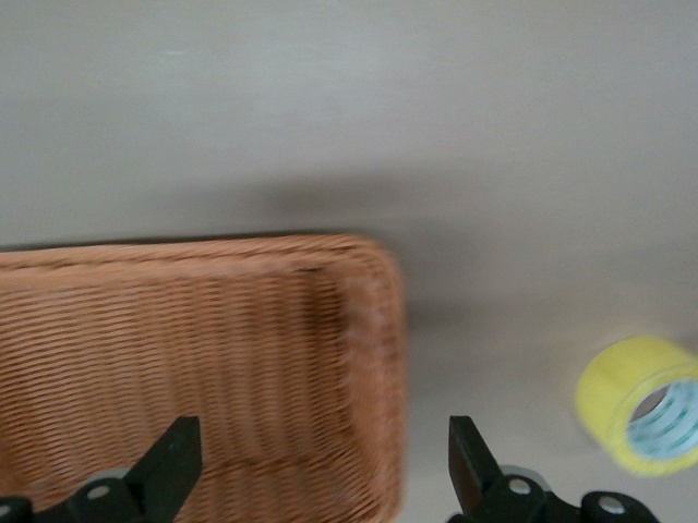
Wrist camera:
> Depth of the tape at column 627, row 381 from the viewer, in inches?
approx. 13.5 in
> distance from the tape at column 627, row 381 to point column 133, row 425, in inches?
approx. 16.0 in
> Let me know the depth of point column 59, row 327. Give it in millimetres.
approx. 314 mm
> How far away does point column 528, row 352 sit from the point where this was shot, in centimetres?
approx. 36.4 cm
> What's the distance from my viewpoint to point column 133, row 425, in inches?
approx. 13.6 in
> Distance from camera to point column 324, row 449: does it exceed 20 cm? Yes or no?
yes
